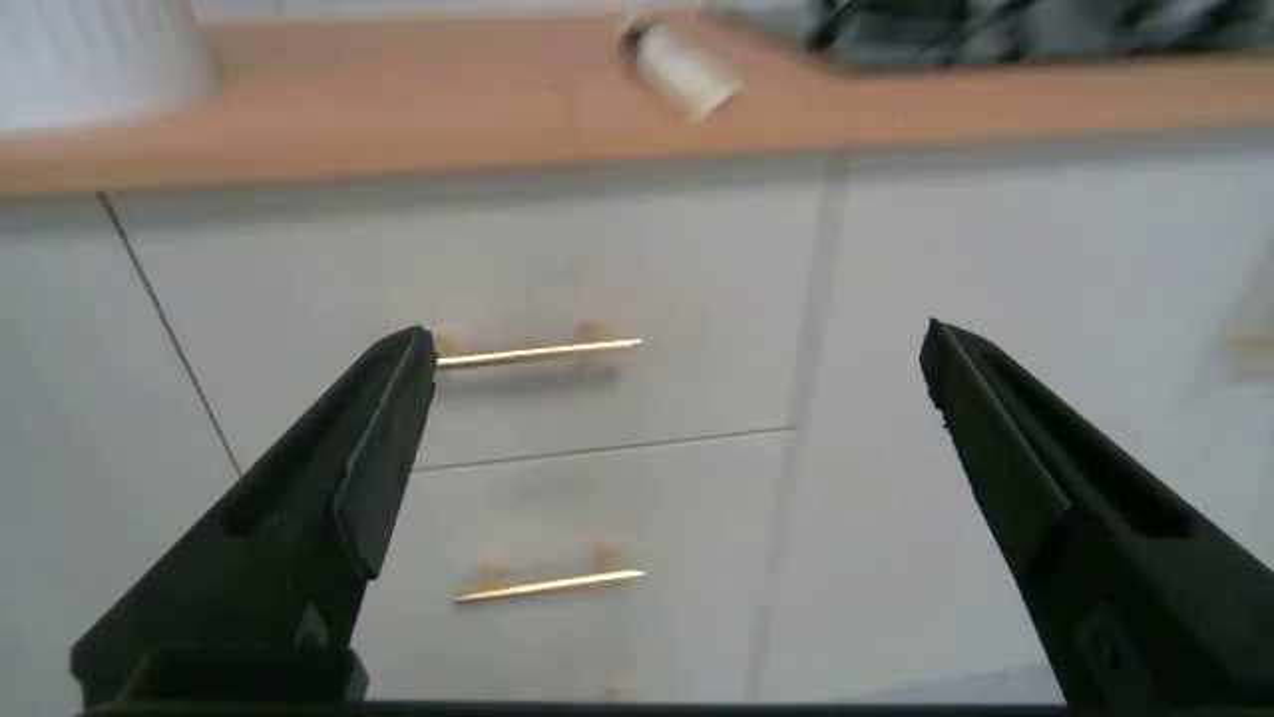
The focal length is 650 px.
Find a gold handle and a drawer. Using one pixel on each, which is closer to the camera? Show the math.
Gold handle: pixel (612, 576), depth: about 60.3 cm
Drawer: pixel (657, 251), depth: about 44.6 cm
Depths: 44.6 < 60.3
Closer: drawer
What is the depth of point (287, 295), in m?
0.410
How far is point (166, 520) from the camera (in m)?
0.484
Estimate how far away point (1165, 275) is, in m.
0.538
